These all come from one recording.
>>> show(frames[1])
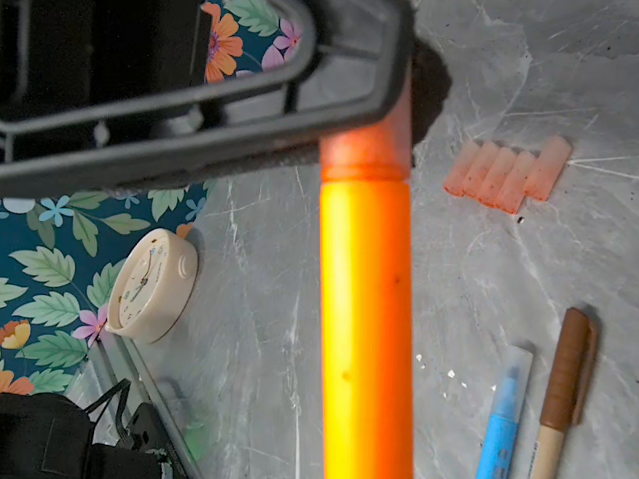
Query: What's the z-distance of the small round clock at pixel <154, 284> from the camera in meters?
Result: 0.524 m
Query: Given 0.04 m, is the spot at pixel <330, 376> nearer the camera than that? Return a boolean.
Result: false
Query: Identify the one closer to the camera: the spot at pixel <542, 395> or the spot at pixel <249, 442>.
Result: the spot at pixel <542, 395>
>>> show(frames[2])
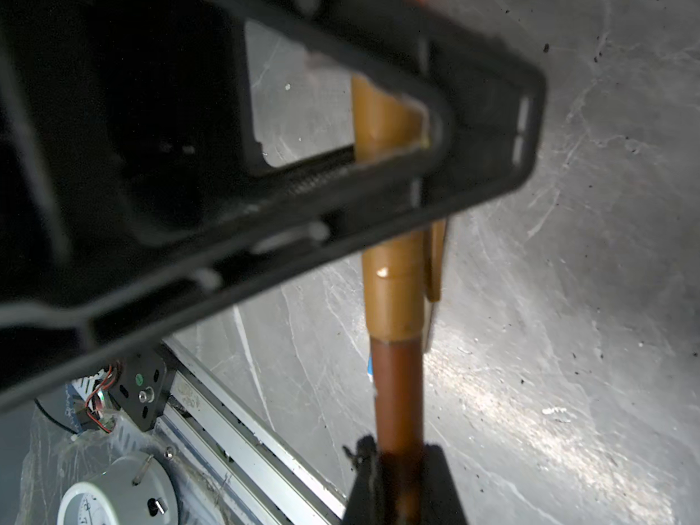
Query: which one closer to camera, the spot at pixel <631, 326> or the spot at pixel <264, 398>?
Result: the spot at pixel <631, 326>
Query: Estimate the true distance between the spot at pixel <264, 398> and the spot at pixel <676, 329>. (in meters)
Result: 0.263 m
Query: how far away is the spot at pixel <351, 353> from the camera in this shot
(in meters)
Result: 0.254 m
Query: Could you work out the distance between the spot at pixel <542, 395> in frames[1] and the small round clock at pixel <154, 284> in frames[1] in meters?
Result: 0.404 m
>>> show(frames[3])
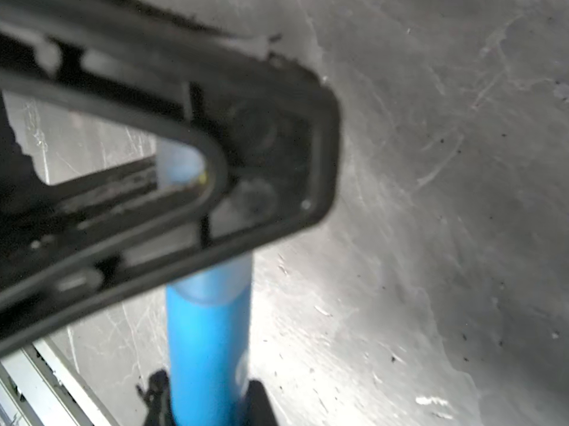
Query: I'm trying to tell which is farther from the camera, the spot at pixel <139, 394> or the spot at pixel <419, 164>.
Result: the spot at pixel <139, 394>
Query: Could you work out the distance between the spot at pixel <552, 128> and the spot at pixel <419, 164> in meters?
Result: 0.048 m
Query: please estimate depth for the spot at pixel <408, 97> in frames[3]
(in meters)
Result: 0.196 m
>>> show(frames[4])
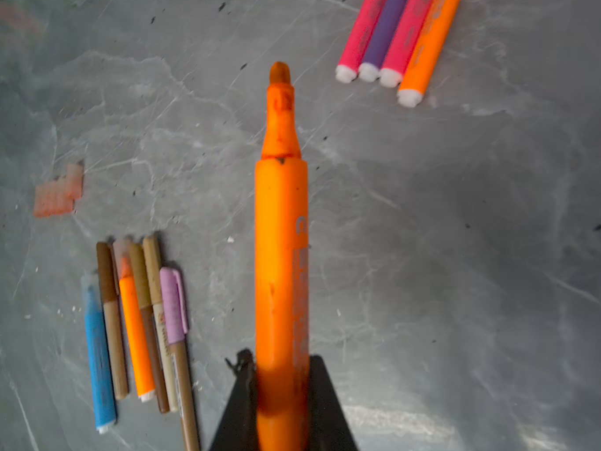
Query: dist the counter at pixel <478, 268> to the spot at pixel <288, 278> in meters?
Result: 0.148 m
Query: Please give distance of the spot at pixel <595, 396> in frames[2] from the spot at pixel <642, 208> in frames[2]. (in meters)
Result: 0.089 m
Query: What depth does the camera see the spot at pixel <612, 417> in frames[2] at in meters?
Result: 0.173 m
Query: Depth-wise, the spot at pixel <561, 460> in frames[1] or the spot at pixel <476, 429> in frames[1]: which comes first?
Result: the spot at pixel <561, 460> in frames[1]
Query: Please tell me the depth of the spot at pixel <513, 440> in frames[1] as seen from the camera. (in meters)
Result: 0.233 m
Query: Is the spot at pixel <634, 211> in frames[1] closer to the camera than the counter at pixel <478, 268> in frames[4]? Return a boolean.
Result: false
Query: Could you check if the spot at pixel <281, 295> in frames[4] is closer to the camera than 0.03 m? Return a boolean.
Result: false
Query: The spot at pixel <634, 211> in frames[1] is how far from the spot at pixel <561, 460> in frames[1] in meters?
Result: 0.122 m
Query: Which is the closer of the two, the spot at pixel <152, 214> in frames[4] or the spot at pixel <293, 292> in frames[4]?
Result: the spot at pixel <293, 292> in frames[4]
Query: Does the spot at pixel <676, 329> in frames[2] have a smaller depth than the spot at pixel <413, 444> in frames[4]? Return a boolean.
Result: true
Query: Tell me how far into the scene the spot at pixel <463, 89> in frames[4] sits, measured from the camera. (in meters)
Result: 0.186 m
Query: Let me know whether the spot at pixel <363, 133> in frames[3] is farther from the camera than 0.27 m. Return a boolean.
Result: false
